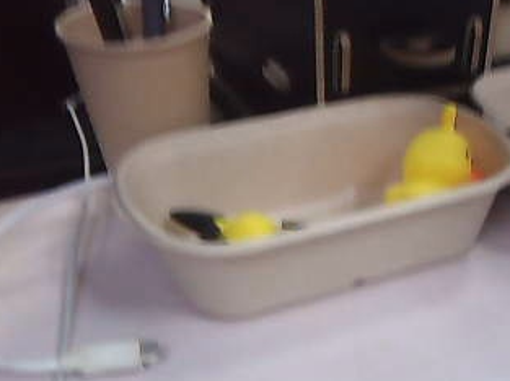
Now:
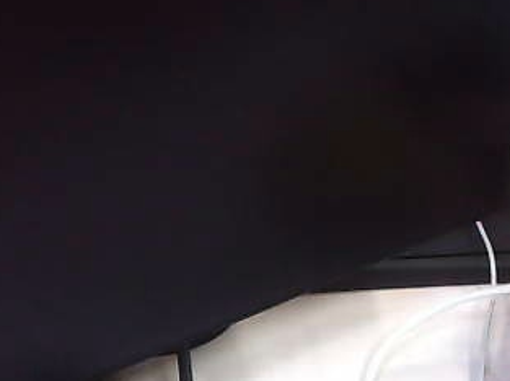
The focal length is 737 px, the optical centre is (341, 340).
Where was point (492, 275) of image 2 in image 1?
[86, 170]
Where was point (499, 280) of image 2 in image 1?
[93, 174]
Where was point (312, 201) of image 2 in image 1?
out of view
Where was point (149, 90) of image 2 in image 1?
out of view
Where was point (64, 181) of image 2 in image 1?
out of view
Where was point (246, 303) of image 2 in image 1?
out of view
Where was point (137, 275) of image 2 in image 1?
out of view
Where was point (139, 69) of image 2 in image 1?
out of view
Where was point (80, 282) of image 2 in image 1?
out of view
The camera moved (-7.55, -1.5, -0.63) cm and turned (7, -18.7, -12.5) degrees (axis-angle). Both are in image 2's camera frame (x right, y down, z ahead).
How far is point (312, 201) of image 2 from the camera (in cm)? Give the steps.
Same point in image 1: out of view, so can't triangulate
Estimated depth ≈ 34.0 cm
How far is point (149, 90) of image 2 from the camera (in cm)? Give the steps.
Same point in image 1: out of view, so can't triangulate
Estimated depth ≈ 26.8 cm
